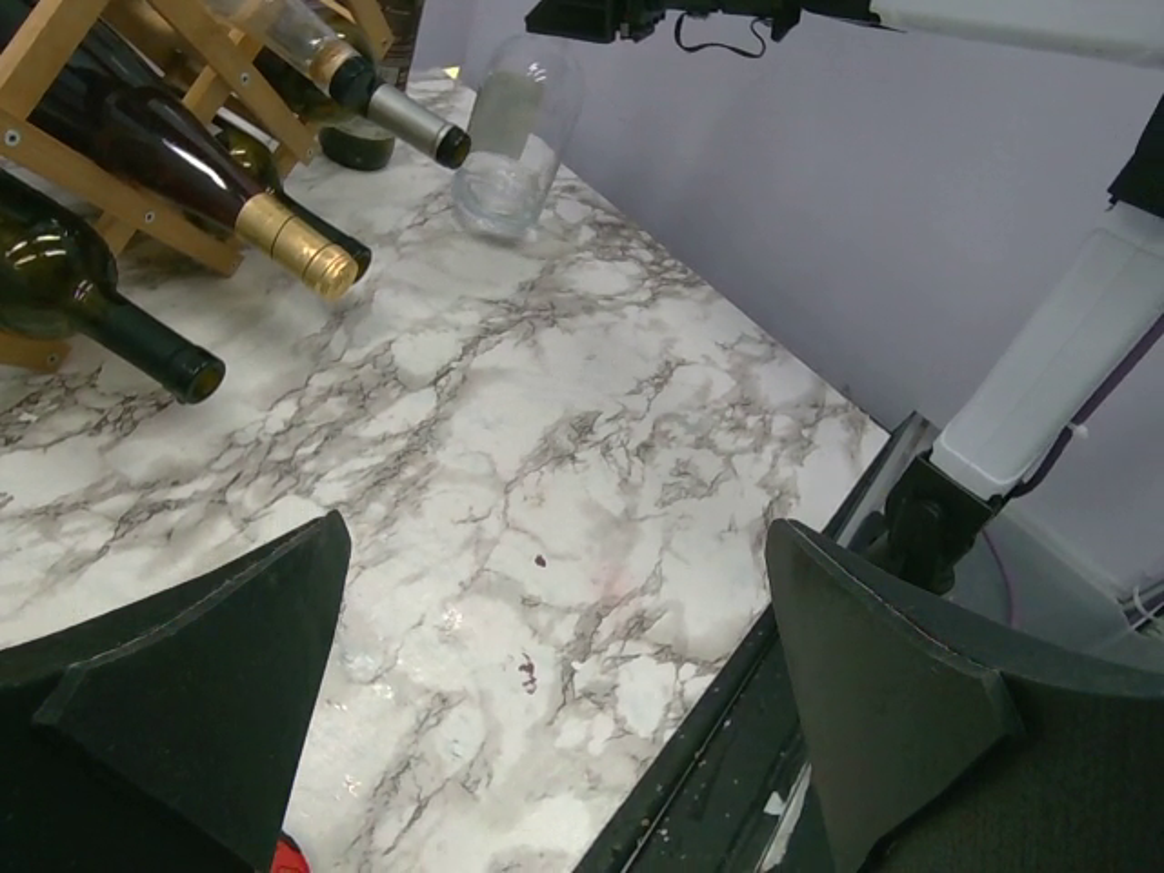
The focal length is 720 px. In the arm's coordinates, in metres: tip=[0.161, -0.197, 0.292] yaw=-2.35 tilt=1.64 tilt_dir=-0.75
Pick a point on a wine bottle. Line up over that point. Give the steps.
Wine bottle: at (293, 31)
Spot straight below the gripper: (348, 866)
Offset right in the image ≈ -0.146 m
Offset up in the image ≈ 0.351 m
Image right, in the arm's axes = (cos(yaw), sin(yaw)) = (cos(-2.35), sin(-2.35)) = (-0.703, -0.711)
Image up, in the arm's axes = (-sin(yaw), cos(yaw)) = (0.711, -0.703)
Move = offset right × image right + offset up × image up = -0.146 × (-0.703, -0.711) + 0.351 × (0.711, -0.703) = (0.352, -0.143) m
Goal = tip + move = (0.161, -0.197) + (0.352, -0.143) = (0.513, -0.340) m
Distance to move = √(0.352² + (-0.143)²) = 0.380 m
Already lined up (within 0.02 m)? 0.380 ≥ 0.02, so no
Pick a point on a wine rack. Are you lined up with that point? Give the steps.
Wine rack: at (46, 40)
Spot straight below the gripper: (348, 866)
Offset right in the image ≈ -0.237 m
Offset up in the image ≈ 0.281 m
Image right, in the arm's axes = (cos(yaw), sin(yaw)) = (cos(-2.35), sin(-2.35)) = (-0.703, -0.711)
Image up, in the arm's axes = (-sin(yaw), cos(yaw)) = (0.711, -0.703)
Move = offset right × image right + offset up × image up = -0.237 × (-0.703, -0.711) + 0.281 × (0.711, -0.703) = (0.366, -0.029) m
Goal = tip + move = (0.161, -0.197) + (0.366, -0.029) = (0.527, -0.226) m
Distance to move = √(0.366² + (-0.029)²) = 0.367 m
Lined up (within 0.02 m)? 0.367 ≥ 0.02, so no
